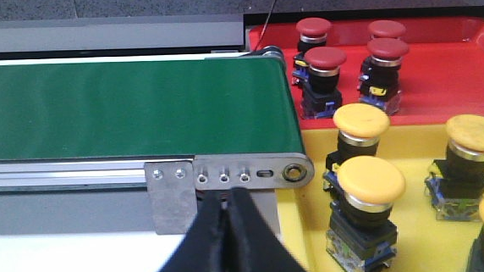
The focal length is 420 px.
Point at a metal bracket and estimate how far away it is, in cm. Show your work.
Position in the image: (169, 179)
Opposite edges: (150, 199), (195, 194)
Span in the image = sqrt((195 - 150)^2 + (199 - 194)^2) = 45 px
True span ≈ 3.2 cm
Distance = focal length * true span / span in the image = 420 * 3.2 / 45 = 29.9 cm
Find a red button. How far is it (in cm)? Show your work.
Position in the image: (320, 58)
Opposite edges: (305, 58), (345, 58)
Span in the image = 345 - 305 = 40 px
True span ≈ 3.6 cm
Distance = focal length * true span / span in the image = 420 * 3.6 / 40 = 37.8 cm
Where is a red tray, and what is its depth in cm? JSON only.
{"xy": [448, 71], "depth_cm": 50.9}
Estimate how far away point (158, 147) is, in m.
0.293
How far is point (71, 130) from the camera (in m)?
0.317
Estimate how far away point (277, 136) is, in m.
0.300
